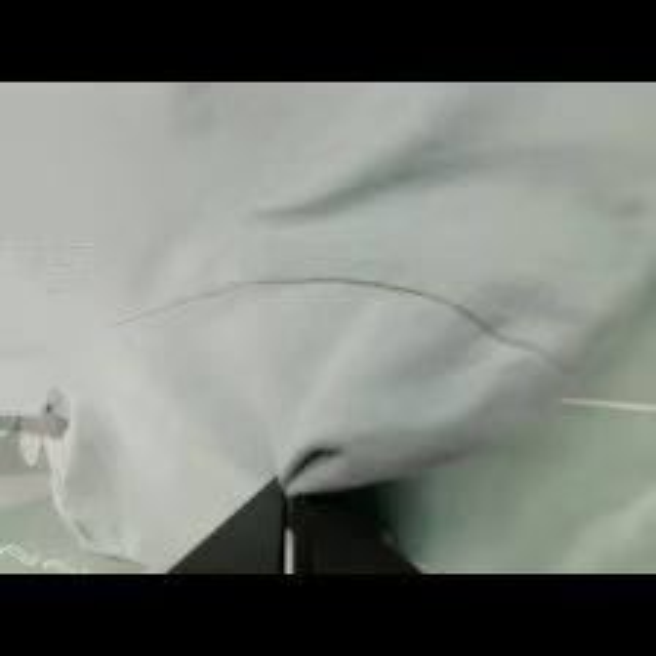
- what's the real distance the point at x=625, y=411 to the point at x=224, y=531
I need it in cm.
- 11.1 centimeters
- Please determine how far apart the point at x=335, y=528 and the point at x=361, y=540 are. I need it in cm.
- 0.9 centimeters
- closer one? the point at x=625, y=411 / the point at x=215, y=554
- the point at x=215, y=554
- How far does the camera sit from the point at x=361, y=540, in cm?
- 14.6 centimeters
